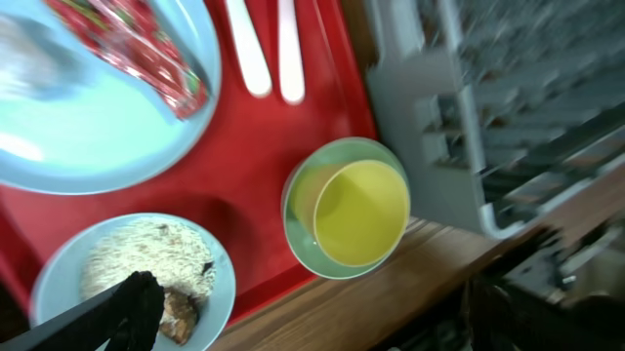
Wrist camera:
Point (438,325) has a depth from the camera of 35.6 cm.
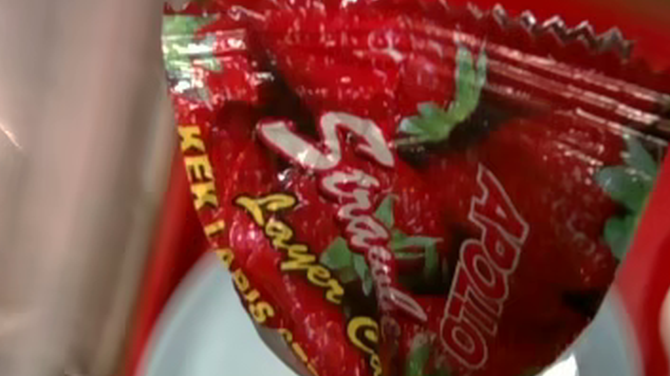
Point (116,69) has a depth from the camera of 21.6 cm.
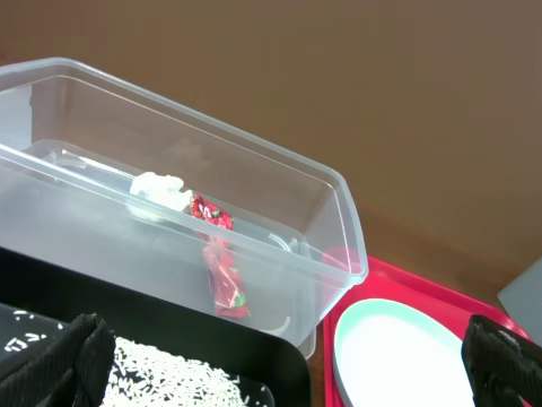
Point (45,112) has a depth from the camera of 36.4 cm.
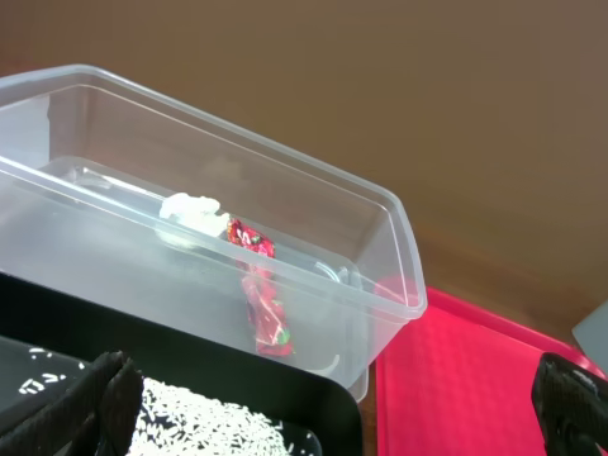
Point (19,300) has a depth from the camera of 24.4 cm.
